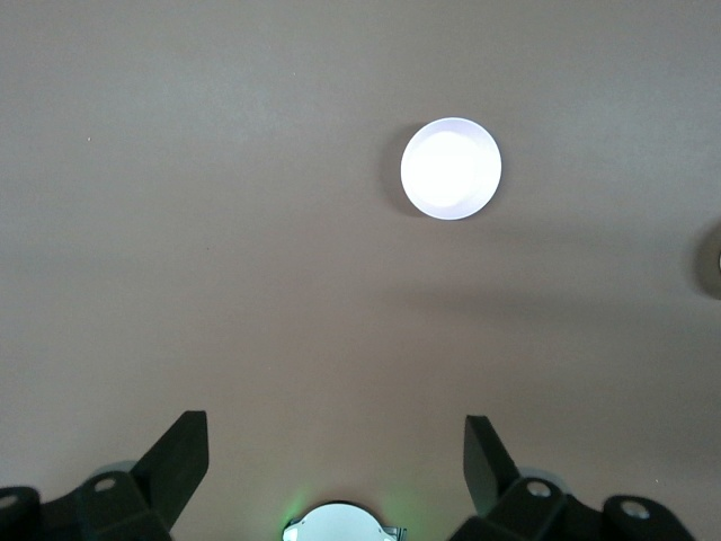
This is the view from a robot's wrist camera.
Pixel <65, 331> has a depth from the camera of 64.5 cm.
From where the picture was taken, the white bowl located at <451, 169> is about 56.2 cm away.
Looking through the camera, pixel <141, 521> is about 8.9 cm away.
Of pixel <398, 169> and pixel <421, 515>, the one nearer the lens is pixel <398, 169>.
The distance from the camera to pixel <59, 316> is 63.9 cm.
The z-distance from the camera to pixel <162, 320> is 63.4 cm.
